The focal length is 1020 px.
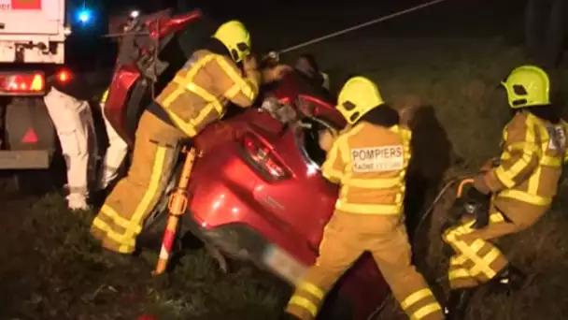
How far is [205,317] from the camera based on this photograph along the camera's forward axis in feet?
20.2

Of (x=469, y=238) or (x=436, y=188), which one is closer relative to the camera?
(x=469, y=238)

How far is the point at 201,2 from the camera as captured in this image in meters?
17.5

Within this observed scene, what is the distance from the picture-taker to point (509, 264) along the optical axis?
670 cm

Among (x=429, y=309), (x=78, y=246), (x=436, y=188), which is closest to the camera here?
(x=429, y=309)

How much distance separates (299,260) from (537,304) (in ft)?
5.50

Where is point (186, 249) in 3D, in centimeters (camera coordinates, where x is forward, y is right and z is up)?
(707, -67, -62)

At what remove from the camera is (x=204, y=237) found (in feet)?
20.7

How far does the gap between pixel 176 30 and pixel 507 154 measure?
2.37m

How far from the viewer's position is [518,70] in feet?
20.9

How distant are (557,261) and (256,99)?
247 cm

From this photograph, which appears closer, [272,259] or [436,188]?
[272,259]

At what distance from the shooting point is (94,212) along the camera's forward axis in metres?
7.58

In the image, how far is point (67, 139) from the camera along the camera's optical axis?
24.7 feet

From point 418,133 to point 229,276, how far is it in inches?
119

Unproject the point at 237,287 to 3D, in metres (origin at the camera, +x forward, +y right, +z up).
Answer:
(6.49, -0.29, -0.81)

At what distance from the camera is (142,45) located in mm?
7031

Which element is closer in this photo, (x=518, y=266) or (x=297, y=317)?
(x=297, y=317)

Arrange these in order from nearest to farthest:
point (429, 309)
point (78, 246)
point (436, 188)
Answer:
point (429, 309)
point (78, 246)
point (436, 188)

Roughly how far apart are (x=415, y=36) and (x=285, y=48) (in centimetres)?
214

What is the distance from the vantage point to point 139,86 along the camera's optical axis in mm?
6945

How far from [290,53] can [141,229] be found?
5555 millimetres

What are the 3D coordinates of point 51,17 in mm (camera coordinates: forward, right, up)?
(7258, -1646, 1010)
